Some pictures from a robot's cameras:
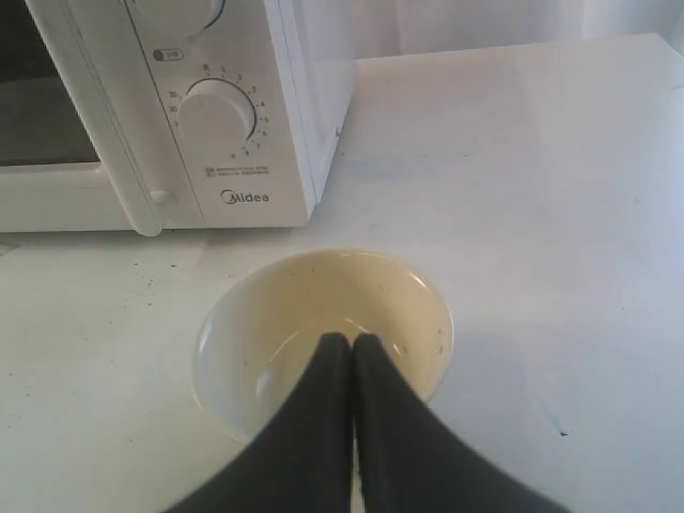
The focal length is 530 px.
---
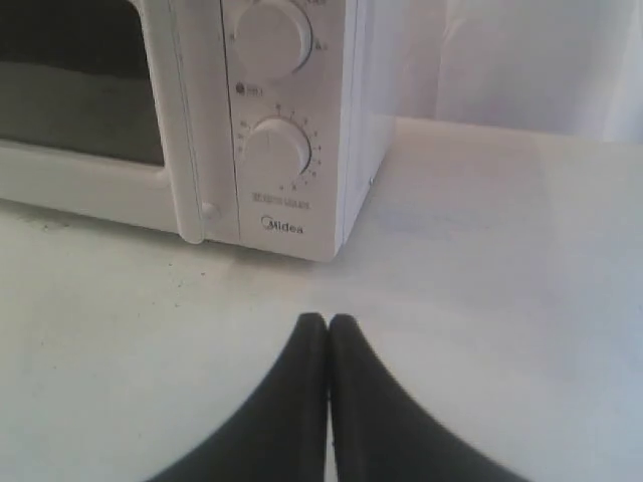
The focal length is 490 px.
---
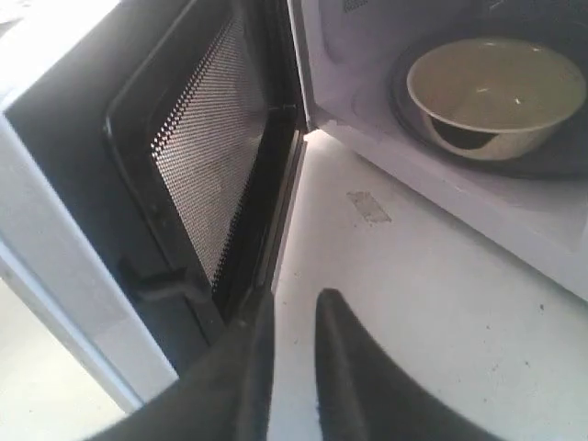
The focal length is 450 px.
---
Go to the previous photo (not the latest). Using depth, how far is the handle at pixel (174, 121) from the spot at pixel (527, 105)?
around 57.4 cm
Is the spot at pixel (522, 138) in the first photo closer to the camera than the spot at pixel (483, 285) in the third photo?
no
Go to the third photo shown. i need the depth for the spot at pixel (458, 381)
around 29.2 cm
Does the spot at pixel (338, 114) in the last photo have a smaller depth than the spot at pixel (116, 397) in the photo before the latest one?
no
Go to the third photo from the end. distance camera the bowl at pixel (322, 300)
around 31.8 cm
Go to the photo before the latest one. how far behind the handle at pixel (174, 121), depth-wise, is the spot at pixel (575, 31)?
around 32.6 cm
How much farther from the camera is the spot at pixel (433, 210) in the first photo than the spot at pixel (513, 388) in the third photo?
12.9 cm
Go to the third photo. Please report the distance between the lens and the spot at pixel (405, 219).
around 40.3 cm
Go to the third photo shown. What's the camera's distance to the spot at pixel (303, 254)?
around 39.2 cm
